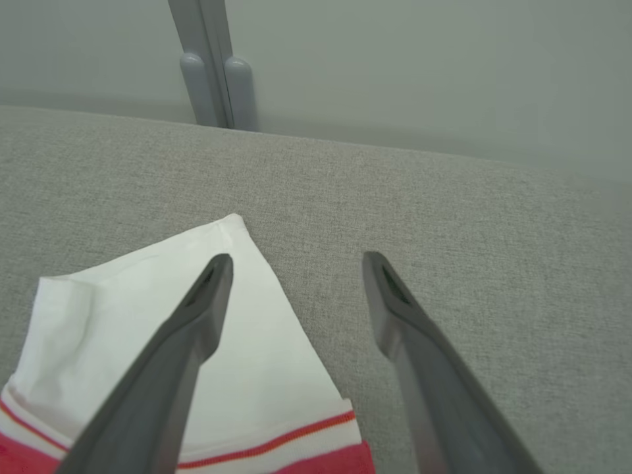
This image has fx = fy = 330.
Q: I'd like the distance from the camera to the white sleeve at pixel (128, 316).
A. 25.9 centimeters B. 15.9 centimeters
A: B
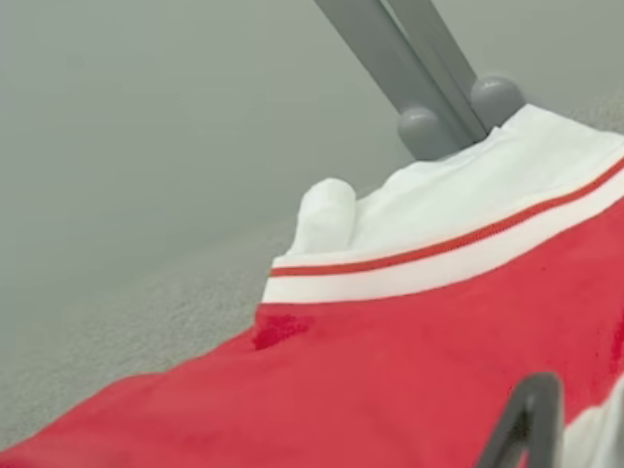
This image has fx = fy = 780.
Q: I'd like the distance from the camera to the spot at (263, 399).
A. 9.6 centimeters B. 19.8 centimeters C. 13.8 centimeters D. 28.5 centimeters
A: D
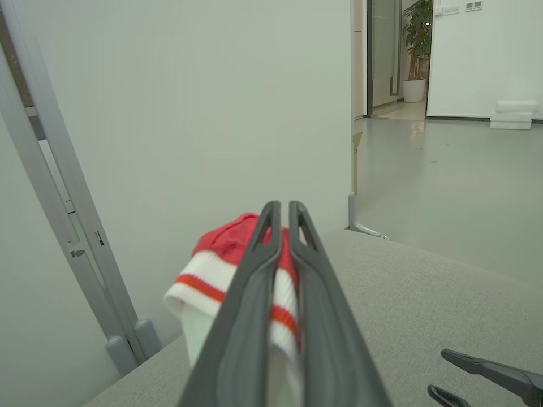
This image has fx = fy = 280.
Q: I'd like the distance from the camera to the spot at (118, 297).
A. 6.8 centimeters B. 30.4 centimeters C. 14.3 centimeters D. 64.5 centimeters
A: D
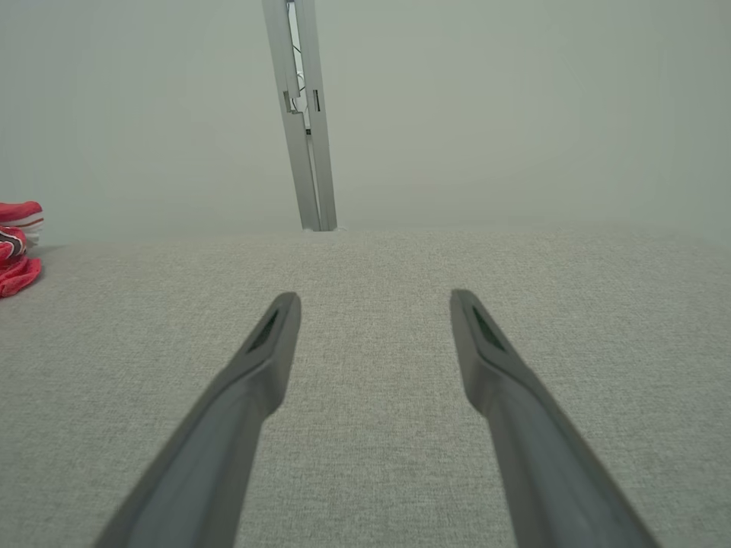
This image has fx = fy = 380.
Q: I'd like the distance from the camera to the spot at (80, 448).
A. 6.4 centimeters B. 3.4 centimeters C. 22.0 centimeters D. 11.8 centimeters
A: C
